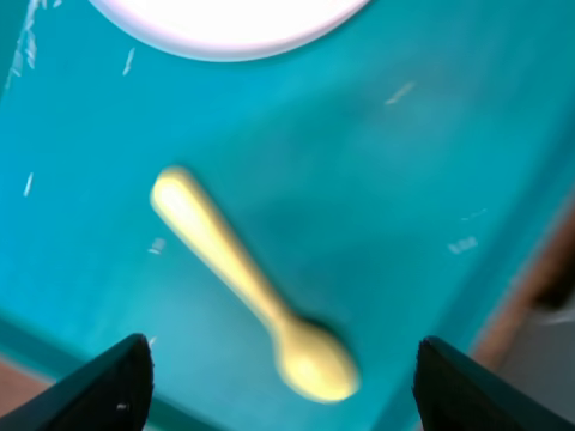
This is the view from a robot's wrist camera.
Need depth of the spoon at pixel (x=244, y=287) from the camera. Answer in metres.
0.225
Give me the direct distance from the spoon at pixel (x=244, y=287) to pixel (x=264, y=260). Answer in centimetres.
2.0
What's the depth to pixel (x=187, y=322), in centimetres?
23.5
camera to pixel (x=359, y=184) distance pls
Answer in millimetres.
212
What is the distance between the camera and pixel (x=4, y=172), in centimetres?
22.7
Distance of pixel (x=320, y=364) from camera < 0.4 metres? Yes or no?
yes
